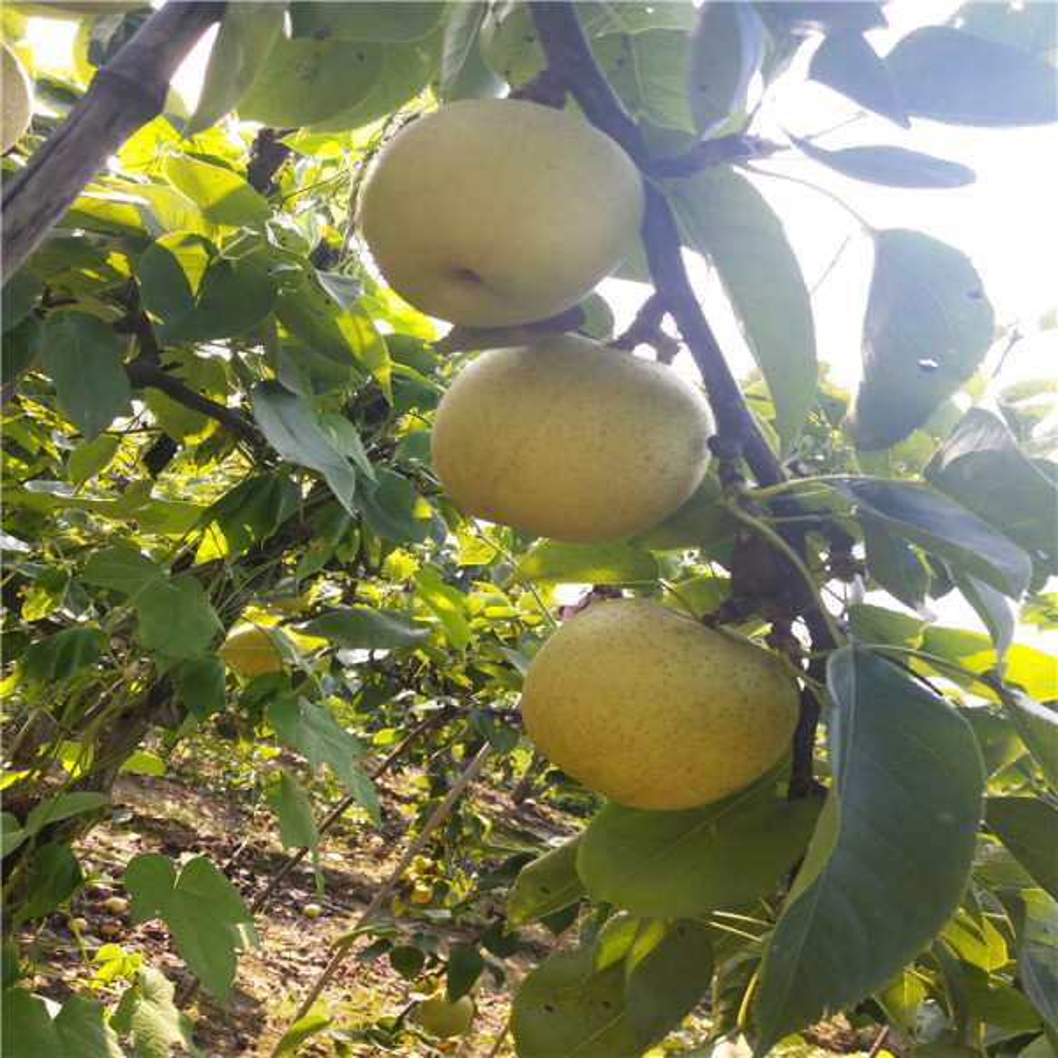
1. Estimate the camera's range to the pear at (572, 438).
0.423m
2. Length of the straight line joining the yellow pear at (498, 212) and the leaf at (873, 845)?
0.202m
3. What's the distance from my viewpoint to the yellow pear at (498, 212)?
0.389m
